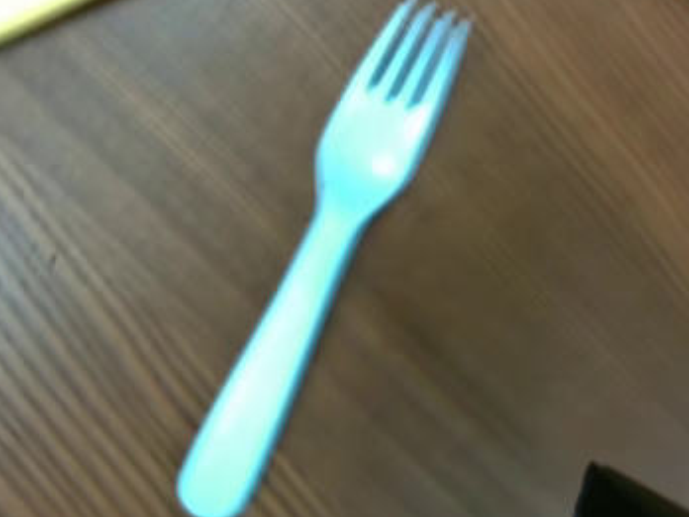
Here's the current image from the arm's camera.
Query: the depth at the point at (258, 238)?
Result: about 18.4 cm
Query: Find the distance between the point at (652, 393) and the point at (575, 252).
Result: about 4.9 cm
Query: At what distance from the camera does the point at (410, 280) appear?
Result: about 18.9 cm
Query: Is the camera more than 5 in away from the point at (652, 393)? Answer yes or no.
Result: yes
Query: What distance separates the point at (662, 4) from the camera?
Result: about 18.0 cm
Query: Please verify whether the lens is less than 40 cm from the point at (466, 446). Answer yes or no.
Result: yes
